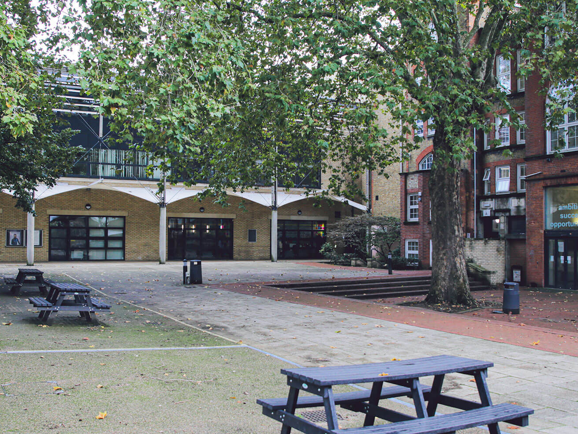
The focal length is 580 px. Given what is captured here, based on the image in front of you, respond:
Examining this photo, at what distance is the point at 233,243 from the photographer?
118 ft

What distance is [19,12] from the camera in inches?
548

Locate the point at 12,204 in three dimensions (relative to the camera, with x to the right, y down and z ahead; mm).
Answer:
(-14276, -644, 29215)

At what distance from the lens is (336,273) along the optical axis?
25755 millimetres

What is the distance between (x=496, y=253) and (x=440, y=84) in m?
12.2

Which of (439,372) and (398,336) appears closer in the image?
(439,372)

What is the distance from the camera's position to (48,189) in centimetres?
2829

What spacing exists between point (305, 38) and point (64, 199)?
2270 cm

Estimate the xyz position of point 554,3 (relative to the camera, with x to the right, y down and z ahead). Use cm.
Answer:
(541, -437, 1205)

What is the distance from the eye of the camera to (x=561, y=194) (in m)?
20.7

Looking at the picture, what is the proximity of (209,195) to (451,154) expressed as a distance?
779 centimetres

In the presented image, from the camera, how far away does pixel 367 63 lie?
1272cm

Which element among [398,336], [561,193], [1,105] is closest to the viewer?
[1,105]

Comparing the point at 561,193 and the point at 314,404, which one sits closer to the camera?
the point at 314,404

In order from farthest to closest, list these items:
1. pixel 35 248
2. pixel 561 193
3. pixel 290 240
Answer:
pixel 290 240, pixel 35 248, pixel 561 193

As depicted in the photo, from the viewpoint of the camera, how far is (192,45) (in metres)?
9.12

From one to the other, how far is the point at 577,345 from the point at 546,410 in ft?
13.4

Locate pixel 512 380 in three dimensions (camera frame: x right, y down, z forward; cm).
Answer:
(258, 189, 675)

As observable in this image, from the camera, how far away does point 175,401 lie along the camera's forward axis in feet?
18.0

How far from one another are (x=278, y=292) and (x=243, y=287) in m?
1.80

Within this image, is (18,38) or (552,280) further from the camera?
(552,280)

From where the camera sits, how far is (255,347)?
858 cm

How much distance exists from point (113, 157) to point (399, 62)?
2266 cm
